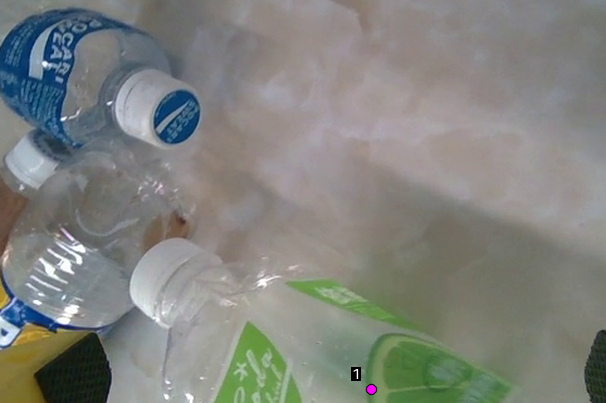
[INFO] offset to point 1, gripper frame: Right 1 cm / down 3 cm / forward 2 cm
